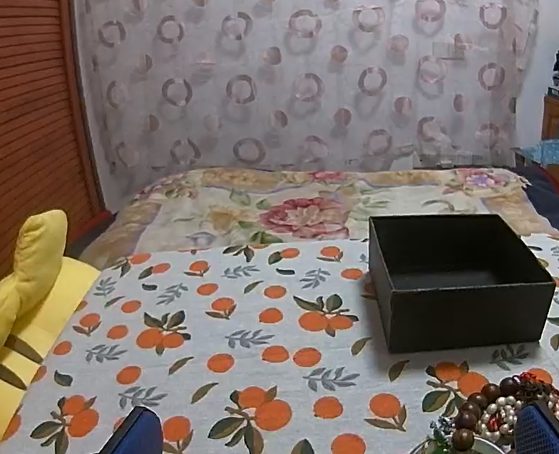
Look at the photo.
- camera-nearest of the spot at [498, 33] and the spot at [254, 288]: the spot at [254, 288]
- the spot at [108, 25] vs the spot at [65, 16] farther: the spot at [108, 25]
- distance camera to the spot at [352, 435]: 9.6 in
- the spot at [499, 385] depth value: 9.8 in
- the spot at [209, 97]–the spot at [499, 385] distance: 82.3 in
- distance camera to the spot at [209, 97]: 83.9 in
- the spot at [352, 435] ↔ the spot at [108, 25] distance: 90.1 in
